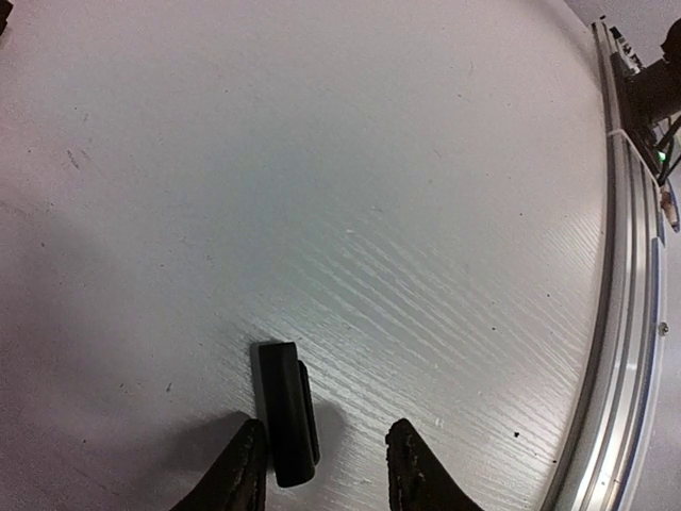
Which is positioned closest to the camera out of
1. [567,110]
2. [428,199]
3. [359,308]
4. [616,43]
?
[359,308]

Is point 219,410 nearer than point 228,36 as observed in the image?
Yes

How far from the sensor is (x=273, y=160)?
12.1 cm

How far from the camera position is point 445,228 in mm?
143

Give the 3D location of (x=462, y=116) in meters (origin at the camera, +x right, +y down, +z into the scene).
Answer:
(0.067, -0.067, 0.168)

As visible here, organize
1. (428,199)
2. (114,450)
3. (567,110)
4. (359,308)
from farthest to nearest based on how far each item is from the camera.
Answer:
(567,110) > (428,199) > (359,308) > (114,450)

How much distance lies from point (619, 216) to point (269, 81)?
0.851ft

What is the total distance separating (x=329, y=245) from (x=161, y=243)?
54 millimetres

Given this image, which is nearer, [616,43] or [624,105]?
[624,105]

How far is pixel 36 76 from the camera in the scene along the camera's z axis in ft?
0.30

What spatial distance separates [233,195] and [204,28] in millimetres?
77

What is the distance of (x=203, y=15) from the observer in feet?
0.41

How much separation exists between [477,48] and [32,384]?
275 mm

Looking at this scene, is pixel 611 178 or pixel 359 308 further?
pixel 611 178

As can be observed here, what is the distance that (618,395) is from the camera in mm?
158

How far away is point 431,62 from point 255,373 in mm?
171

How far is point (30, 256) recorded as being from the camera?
83 mm

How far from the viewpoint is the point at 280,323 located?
10.9cm

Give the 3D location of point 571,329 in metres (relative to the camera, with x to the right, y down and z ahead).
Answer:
(0.132, 0.044, 0.165)

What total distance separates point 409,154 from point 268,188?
6.3 cm

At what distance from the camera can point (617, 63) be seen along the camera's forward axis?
32.1 cm

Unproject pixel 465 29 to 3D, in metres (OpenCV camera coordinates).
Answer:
(0.088, -0.145, 0.198)

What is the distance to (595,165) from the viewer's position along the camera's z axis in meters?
0.23
